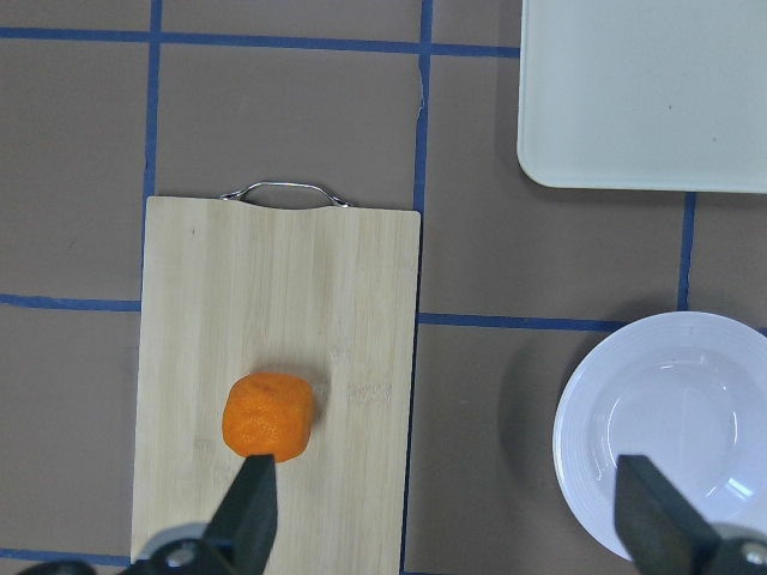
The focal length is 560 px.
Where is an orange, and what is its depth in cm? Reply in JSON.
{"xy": [270, 406], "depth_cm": 42.9}
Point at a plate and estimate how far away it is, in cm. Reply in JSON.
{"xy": [672, 389], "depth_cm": 48.9}
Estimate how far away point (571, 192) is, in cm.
49.4
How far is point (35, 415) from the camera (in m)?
0.508
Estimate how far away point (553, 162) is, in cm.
49.1
